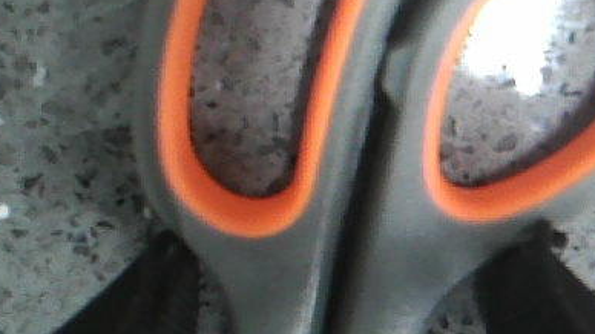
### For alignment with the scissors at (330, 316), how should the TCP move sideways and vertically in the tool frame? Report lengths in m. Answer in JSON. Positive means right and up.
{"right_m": -0.002, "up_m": -0.008}

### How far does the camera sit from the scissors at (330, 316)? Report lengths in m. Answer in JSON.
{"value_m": 0.122}

